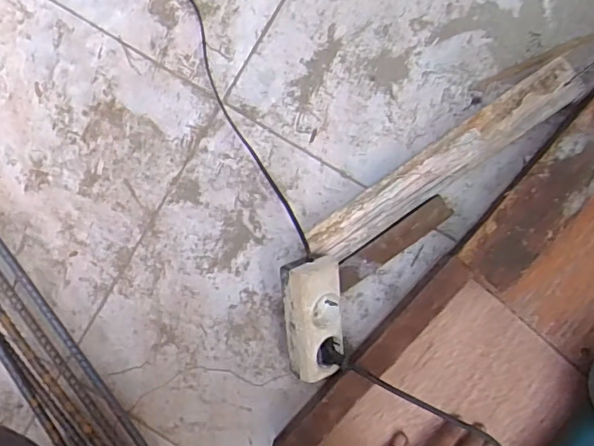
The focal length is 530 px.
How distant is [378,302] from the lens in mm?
661

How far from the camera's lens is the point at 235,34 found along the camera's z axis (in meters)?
0.667

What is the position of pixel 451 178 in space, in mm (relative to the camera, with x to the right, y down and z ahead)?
(183, -53, 637)

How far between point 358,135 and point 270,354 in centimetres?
29.6

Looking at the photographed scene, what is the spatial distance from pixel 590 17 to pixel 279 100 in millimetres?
397

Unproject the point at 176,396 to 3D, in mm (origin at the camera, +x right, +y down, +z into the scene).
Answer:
(-153, 220, 665)

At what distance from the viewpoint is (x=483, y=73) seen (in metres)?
0.666

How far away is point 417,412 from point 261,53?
482 mm

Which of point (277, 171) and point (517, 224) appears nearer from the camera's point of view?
point (517, 224)

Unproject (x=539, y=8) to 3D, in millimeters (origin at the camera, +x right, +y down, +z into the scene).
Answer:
(301, -266, 670)

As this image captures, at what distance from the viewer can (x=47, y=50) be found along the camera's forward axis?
66.6 centimetres

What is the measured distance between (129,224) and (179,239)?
0.224ft

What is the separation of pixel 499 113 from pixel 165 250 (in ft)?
1.428

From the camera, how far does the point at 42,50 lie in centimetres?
66.7

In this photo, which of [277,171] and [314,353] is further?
[277,171]

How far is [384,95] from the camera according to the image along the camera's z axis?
666mm

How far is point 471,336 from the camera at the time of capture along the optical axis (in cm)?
64.9

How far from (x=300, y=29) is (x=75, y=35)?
0.290 metres

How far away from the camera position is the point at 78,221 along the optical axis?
665mm

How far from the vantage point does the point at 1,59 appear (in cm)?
66.7

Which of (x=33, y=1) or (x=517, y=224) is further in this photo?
(x=33, y=1)
